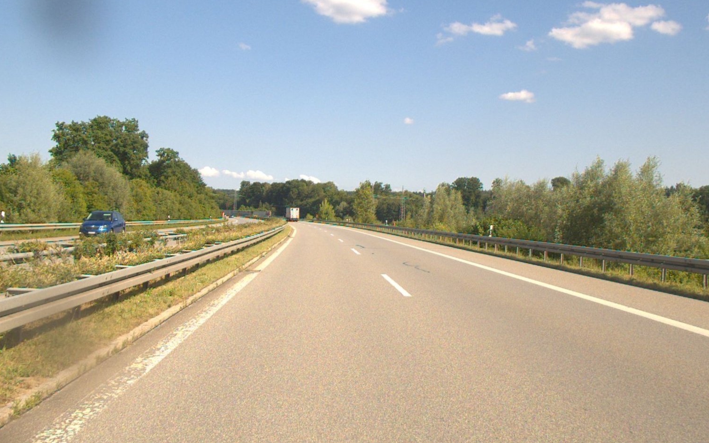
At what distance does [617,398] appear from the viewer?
6.62 metres

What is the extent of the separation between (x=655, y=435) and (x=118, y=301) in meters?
8.59

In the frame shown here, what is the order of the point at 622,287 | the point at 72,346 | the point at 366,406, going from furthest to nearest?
the point at 622,287
the point at 72,346
the point at 366,406

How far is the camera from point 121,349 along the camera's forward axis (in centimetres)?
855

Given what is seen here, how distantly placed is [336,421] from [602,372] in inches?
137

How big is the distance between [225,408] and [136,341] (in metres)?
3.58

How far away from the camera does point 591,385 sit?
7.22 m

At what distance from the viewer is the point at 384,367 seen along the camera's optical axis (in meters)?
7.88

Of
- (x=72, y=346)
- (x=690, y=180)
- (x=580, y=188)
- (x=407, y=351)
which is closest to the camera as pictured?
(x=72, y=346)

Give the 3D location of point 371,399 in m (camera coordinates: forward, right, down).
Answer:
(6.50, 0.14, 1.45)

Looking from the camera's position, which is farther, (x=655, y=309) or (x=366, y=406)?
(x=655, y=309)

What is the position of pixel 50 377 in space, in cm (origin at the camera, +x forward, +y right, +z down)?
(678, -273, 134)

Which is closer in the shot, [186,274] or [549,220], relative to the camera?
[186,274]

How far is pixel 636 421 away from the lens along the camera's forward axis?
590 cm

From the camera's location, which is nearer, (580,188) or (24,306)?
(24,306)

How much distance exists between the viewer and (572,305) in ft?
45.4

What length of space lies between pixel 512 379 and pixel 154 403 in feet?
11.0

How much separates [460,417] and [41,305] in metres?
4.46

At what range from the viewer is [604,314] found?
12554mm

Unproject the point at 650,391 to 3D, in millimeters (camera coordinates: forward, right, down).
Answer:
(6951, 2686, 1470)

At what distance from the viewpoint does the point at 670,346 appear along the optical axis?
9.41 meters

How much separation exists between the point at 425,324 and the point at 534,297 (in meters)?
4.70

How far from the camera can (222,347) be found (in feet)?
29.5
